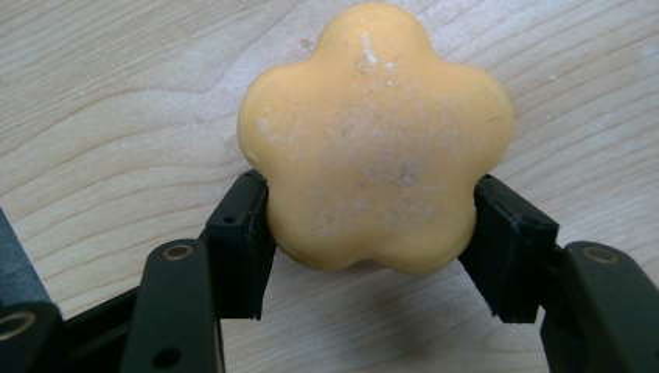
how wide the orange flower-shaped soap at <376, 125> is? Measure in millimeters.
~61 millimeters
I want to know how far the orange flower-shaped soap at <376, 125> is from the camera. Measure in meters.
~0.073 meters
